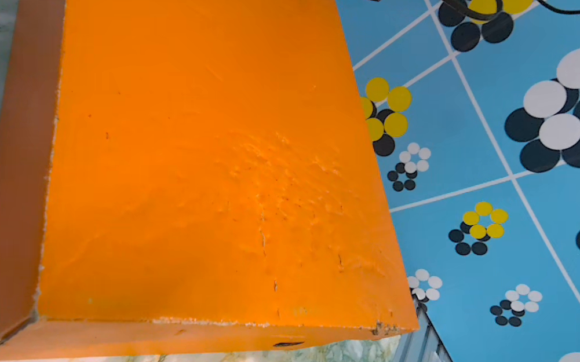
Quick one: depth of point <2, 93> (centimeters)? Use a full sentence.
In camera coordinates, point <2, 93> has a depth of 23.0 centimeters.
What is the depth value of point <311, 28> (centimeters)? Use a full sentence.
The distance from the camera to point <311, 28> is 34.4 centimeters.
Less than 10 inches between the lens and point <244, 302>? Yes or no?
yes
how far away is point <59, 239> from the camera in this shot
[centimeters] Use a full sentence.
Point <59, 239> lies at roughly 11.5 centimeters from the camera.
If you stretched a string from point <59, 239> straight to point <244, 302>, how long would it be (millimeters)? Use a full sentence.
The direct distance between point <59, 239> and point <244, 302> works out to 81 millimeters.
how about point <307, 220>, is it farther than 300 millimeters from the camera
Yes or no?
no
